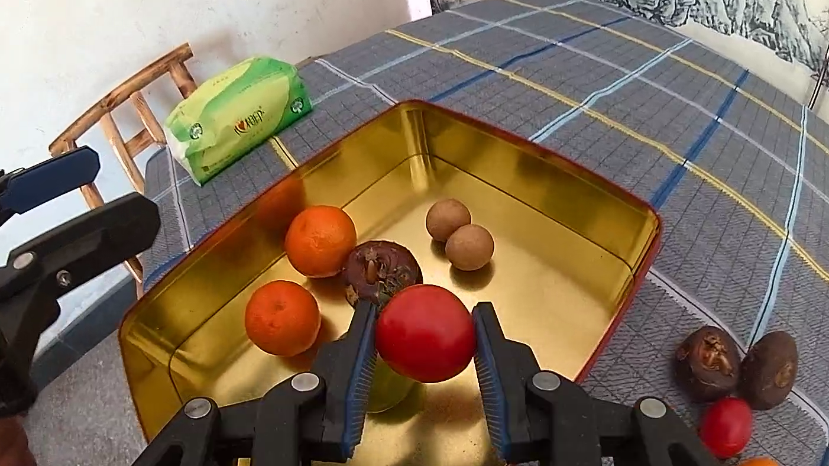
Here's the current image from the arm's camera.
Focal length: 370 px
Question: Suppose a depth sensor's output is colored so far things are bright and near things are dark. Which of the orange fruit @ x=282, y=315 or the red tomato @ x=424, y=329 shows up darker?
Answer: the red tomato

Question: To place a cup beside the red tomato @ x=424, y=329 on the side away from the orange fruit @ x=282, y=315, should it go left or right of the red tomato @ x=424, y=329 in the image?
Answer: right

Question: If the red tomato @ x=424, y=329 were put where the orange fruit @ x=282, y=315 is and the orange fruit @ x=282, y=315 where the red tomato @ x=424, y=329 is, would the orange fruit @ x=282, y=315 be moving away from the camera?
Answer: no

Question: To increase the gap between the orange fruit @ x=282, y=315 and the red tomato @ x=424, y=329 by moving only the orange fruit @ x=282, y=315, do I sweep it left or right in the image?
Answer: left

